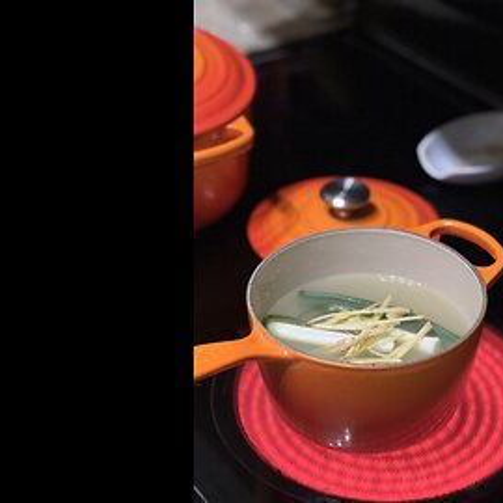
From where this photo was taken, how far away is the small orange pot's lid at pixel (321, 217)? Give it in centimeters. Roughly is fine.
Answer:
Its depth is about 142 cm.
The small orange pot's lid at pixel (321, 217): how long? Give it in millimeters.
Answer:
Estimated 184 mm.
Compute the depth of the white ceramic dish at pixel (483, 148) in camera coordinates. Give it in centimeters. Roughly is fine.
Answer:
That's 159 cm.
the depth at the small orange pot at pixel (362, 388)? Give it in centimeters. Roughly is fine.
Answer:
107 cm.
